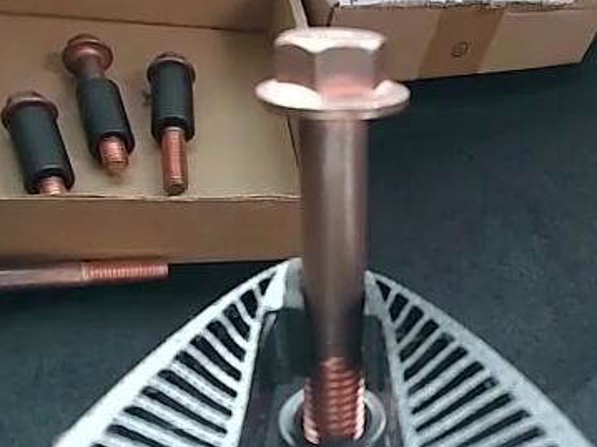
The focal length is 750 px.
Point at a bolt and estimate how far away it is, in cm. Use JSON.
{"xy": [87, 55], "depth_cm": 33.3}
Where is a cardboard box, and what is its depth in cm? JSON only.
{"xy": [2, 2], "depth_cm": 35.5}
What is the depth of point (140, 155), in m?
0.314
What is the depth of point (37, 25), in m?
0.358
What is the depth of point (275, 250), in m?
0.295
